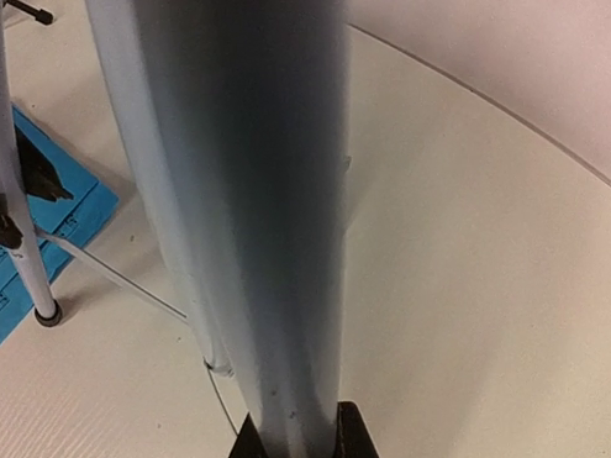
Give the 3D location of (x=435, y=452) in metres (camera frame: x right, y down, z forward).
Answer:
(0.090, 0.158, 0.261)

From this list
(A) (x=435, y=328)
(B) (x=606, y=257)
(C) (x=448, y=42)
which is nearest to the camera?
(A) (x=435, y=328)

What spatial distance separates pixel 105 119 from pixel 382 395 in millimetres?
331

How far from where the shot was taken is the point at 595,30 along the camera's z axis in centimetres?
32.6

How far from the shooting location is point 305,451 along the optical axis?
7.1 centimetres

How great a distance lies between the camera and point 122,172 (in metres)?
0.331

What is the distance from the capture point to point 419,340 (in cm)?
30.0

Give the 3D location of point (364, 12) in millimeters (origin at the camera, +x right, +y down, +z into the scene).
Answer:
(73, -265, 472)

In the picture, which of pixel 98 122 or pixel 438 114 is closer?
pixel 98 122

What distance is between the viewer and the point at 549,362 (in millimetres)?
303

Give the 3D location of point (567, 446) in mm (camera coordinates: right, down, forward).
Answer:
(210, 179, 269)

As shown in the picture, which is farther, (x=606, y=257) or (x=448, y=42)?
(x=448, y=42)

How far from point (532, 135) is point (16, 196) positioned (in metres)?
0.480

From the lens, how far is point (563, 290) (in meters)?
0.336

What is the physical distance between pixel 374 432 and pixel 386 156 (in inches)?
9.31

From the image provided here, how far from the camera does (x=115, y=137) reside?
13.64 inches

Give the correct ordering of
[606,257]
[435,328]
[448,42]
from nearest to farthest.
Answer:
[435,328], [606,257], [448,42]

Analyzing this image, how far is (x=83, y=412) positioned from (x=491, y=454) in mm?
289

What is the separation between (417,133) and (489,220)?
0.358ft

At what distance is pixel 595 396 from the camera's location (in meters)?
0.290

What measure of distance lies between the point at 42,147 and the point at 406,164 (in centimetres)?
33.3

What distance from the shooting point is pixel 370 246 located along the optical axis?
1.091 ft

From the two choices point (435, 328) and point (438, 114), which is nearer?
point (435, 328)
